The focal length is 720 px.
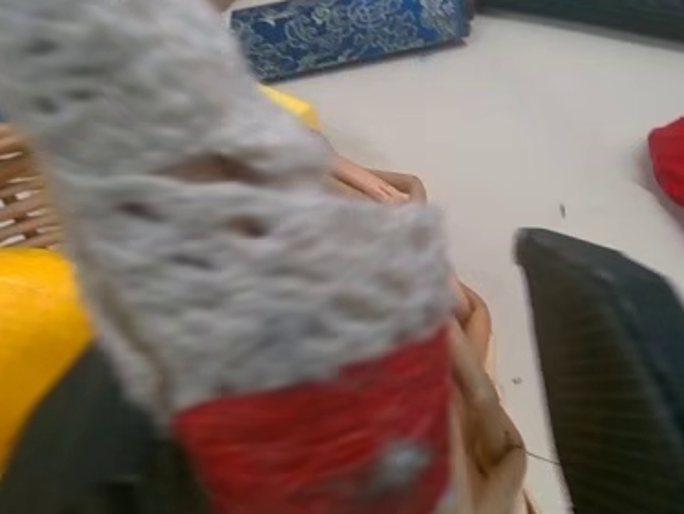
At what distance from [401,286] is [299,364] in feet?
0.033

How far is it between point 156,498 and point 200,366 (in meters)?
0.014

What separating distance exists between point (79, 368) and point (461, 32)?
15.49 inches

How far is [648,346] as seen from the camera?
68 millimetres

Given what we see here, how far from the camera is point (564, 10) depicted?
1.392 feet

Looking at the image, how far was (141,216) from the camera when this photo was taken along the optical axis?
5.3 centimetres

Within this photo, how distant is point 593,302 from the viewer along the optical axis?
0.076 m

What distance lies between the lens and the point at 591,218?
29.8 centimetres

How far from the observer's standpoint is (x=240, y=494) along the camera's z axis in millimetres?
64

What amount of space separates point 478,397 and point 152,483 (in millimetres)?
71

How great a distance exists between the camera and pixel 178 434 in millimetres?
62

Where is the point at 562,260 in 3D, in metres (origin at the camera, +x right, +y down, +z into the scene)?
(0.026, 0.000, 0.086)

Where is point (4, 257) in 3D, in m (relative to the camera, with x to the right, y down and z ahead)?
(-0.082, 0.000, 0.174)

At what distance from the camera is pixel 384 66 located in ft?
1.401

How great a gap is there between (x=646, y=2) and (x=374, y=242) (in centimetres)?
39.7

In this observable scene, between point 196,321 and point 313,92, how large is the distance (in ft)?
1.231

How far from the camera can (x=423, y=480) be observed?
0.217 feet

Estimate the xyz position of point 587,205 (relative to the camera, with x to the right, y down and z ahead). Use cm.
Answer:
(10.3, -2.2, 30.4)
